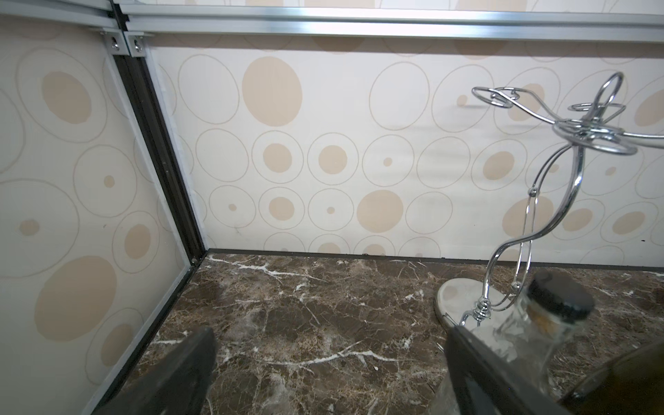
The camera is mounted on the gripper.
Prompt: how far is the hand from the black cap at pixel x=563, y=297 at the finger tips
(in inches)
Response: 5.4 in

